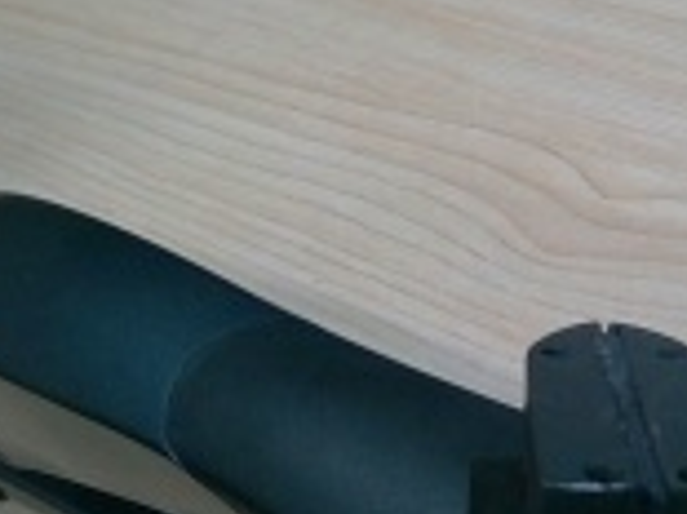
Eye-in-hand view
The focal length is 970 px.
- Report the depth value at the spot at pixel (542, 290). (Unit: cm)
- 23.9 cm
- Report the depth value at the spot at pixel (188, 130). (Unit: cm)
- 34.2 cm
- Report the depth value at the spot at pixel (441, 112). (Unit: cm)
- 30.7 cm
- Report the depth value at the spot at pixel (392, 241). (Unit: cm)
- 27.0 cm
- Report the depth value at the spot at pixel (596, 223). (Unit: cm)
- 25.0 cm
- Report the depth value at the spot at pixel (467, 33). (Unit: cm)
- 33.8 cm
